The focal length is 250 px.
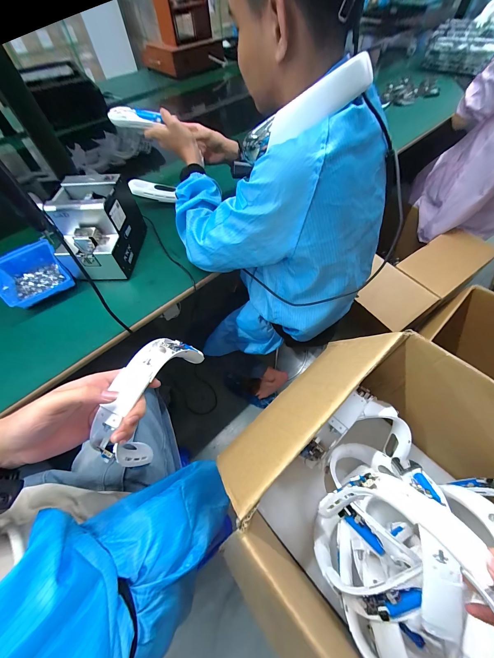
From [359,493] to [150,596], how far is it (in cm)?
35.2

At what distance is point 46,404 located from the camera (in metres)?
0.26

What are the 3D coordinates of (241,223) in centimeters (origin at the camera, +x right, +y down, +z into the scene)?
(-1.0, -18.3, 42.6)

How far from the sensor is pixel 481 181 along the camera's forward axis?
97.6 centimetres

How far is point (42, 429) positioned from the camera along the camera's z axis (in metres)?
0.27

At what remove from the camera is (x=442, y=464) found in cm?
57.2

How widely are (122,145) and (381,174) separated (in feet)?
2.76

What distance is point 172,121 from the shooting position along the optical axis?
0.53m

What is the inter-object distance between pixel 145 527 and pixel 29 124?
0.79m

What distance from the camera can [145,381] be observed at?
0.33 metres

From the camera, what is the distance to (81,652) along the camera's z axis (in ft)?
0.63

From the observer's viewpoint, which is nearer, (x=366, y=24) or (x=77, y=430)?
(x=77, y=430)

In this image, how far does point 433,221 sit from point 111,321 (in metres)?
1.36

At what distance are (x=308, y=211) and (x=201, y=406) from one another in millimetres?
958

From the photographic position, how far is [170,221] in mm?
651

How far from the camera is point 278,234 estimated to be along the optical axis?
1.386ft

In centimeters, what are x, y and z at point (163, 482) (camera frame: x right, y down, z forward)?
(-16.5, 30.4, 48.8)

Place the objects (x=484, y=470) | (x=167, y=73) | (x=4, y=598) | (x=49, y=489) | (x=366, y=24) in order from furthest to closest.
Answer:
(x=366, y=24) → (x=167, y=73) → (x=484, y=470) → (x=49, y=489) → (x=4, y=598)

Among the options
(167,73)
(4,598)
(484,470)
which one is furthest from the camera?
(167,73)

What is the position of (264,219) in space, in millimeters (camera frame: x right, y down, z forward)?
(28, -181, 407)

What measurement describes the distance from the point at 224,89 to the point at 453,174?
122.4 centimetres

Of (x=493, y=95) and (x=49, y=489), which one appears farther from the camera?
(x=493, y=95)

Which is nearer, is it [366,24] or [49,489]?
[49,489]
